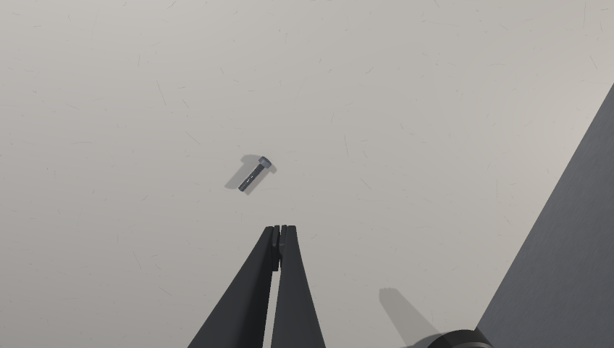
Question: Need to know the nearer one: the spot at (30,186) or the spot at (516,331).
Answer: spot at (30,186)

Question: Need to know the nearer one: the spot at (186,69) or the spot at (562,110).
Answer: spot at (186,69)

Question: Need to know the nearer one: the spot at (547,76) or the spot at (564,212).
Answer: spot at (547,76)

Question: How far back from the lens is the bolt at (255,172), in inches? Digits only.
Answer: 9.5

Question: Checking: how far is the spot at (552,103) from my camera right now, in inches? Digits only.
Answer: 9.9

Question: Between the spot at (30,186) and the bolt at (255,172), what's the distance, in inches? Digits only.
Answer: 7.7

